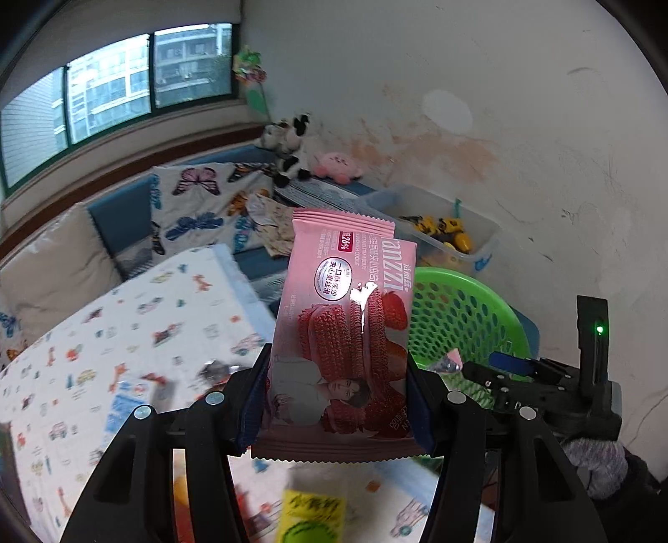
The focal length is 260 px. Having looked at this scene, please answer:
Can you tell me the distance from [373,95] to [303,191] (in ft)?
1.783

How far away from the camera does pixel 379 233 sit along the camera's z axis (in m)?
0.129

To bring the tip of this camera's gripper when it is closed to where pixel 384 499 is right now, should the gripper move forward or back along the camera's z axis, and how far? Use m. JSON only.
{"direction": "forward", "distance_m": 0.052}

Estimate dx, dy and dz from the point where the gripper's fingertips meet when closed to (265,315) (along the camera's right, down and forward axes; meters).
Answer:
(-0.097, 0.010, 0.232)

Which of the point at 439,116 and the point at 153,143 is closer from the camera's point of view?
the point at 439,116

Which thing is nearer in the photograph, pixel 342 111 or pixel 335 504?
pixel 335 504

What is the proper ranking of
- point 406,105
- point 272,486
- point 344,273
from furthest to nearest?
point 406,105, point 272,486, point 344,273

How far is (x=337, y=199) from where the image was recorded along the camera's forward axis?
1006 millimetres

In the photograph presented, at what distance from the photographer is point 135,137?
1.083 meters

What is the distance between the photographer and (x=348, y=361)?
9.5 centimetres

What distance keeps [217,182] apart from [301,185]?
0.388 meters

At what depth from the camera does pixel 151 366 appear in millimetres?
278

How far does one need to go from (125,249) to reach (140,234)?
104mm

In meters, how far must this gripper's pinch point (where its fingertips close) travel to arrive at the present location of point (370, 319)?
0.038

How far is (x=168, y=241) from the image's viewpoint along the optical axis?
35.41 inches

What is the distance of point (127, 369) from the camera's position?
0.267m

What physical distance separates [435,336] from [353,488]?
0.325 meters

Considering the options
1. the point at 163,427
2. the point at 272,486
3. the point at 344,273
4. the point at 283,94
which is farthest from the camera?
the point at 283,94

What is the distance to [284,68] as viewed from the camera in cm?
106.5

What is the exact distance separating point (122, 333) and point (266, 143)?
1.151 metres

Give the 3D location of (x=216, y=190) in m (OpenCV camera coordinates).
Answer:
(-0.504, -0.405, 0.975)

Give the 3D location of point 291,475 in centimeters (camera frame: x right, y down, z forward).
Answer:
(-4.2, 19.0, 20.2)

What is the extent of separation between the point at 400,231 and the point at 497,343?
1.516ft

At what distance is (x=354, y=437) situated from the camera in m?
0.086

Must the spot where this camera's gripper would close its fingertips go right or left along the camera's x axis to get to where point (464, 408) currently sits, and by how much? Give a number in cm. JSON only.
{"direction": "right", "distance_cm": 4.2}

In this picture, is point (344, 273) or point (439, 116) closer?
point (344, 273)

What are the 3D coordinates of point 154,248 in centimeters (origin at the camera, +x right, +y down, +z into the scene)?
(-76.8, -15.5, 90.7)
